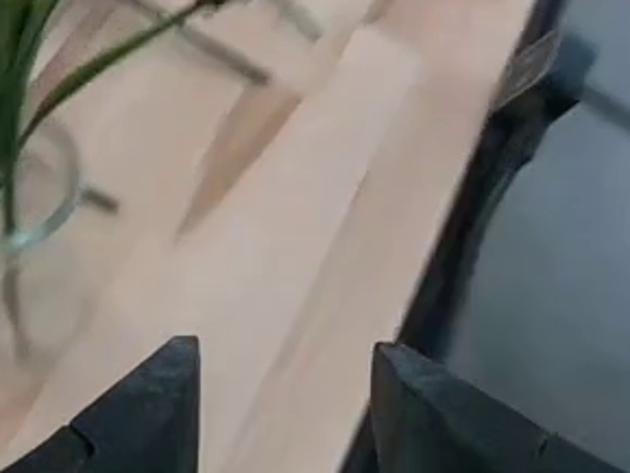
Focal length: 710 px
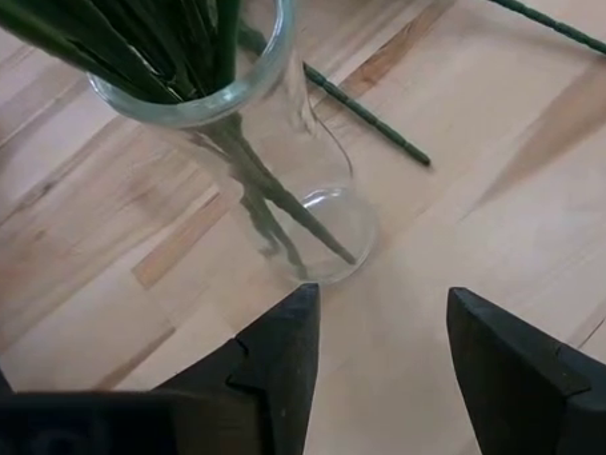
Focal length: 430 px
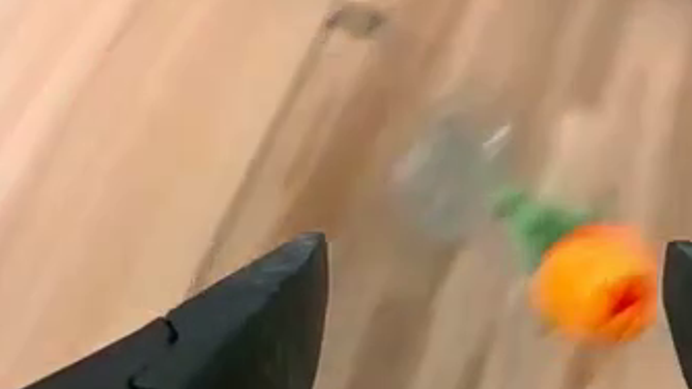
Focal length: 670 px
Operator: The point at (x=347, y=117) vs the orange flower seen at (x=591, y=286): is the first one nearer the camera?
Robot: No
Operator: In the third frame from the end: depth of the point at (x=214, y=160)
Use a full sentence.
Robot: The distance between the camera and the point at (x=214, y=160) comes out to 37.2 cm.
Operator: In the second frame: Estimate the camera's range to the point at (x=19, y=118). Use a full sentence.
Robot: From the lens, the point at (x=19, y=118) is about 29.5 cm away.
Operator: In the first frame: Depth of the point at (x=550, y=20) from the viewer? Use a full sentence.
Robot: Seen from the camera, the point at (x=550, y=20) lies at a depth of 49.3 cm.
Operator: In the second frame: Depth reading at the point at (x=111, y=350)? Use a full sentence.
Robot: From the look of it, the point at (x=111, y=350) is 23.1 cm from the camera.
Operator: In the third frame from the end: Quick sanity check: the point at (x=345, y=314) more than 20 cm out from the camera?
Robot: Yes
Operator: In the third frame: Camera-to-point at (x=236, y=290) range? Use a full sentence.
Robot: The depth of the point at (x=236, y=290) is 8.6 cm.
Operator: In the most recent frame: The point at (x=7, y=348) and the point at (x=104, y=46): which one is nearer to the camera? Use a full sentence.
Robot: Weighing the point at (x=7, y=348) against the point at (x=104, y=46) for camera distance, the nearer is the point at (x=7, y=348).
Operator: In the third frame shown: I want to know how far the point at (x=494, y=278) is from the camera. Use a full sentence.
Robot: Seen from the camera, the point at (x=494, y=278) lies at a depth of 48.7 cm.
